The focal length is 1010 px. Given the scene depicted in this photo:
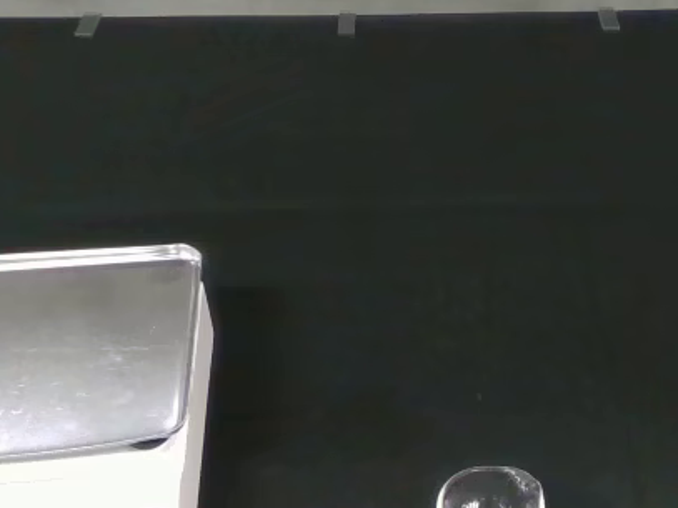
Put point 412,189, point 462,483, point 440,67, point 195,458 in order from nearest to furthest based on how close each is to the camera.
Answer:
point 462,483, point 195,458, point 412,189, point 440,67

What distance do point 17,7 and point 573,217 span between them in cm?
93.8

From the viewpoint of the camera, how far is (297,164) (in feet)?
2.782

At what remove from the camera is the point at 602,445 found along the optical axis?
613 mm

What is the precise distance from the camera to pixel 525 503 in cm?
50.8

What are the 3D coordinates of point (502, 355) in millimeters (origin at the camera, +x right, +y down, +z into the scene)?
(109, 68, 674)

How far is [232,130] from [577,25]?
0.376 metres

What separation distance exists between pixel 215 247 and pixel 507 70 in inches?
13.83

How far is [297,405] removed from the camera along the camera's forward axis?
649 mm

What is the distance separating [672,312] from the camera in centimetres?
69.8

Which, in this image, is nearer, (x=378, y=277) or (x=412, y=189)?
(x=378, y=277)

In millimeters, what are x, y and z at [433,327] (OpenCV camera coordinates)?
(65, 51, 697)

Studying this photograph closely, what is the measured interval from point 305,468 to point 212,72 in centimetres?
47.2

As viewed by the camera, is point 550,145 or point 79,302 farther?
point 550,145

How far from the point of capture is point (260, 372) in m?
0.672

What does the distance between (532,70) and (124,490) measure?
584mm

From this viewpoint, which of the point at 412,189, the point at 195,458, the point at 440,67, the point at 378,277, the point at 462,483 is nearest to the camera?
the point at 462,483

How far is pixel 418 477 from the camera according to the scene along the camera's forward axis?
0.603 m

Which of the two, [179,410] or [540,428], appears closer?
[179,410]

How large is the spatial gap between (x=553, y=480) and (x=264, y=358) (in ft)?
0.677

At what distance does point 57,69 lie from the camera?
97.5 cm

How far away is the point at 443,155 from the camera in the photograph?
84.9 cm

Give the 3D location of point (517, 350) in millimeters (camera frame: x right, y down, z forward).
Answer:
(119, 65, 676)
